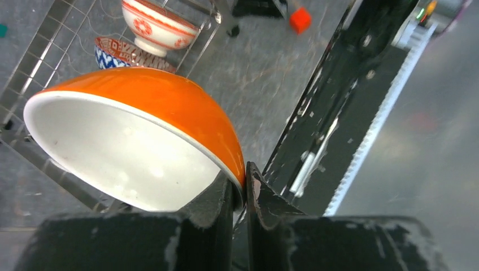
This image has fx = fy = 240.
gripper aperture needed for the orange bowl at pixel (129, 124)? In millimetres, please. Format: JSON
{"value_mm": 107}
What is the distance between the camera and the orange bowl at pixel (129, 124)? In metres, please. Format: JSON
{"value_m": 0.156}
